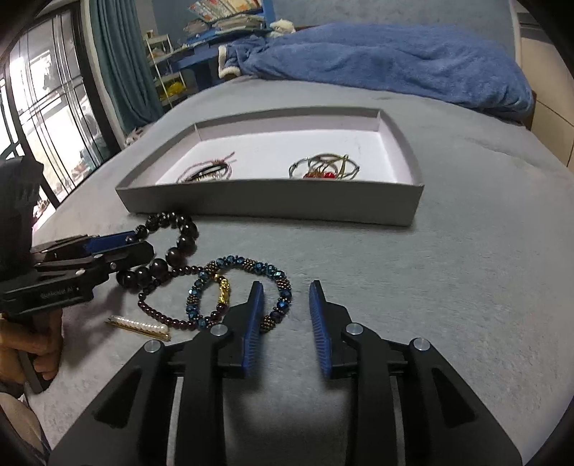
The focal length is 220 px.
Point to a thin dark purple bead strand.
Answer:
[161, 308]

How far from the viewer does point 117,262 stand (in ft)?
0.410

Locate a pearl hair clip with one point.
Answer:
[140,326]

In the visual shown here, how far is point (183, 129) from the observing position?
0.294 meters

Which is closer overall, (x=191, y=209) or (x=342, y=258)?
(x=342, y=258)

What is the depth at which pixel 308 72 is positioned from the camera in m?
0.718

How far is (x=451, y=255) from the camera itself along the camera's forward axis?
0.404ft

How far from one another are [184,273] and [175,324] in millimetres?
41

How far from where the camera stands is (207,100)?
582 millimetres

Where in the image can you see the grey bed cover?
[484,251]

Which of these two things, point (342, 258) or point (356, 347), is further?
point (342, 258)

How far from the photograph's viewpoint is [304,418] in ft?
0.247

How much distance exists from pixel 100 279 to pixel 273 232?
133mm

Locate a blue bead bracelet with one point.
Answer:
(244,290)

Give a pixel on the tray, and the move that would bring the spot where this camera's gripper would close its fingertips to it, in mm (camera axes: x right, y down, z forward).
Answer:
[269, 201], offset (-12, -61, 28)

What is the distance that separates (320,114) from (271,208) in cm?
19.0

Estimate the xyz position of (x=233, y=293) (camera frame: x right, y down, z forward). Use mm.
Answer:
(-31, 35, 130)

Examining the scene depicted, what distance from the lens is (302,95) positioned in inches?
19.77

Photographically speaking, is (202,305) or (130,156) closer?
(202,305)

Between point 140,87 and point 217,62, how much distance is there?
2.427ft

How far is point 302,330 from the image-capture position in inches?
4.27

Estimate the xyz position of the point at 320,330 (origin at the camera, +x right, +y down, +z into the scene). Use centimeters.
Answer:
(1.4, 3.8, 8.2)
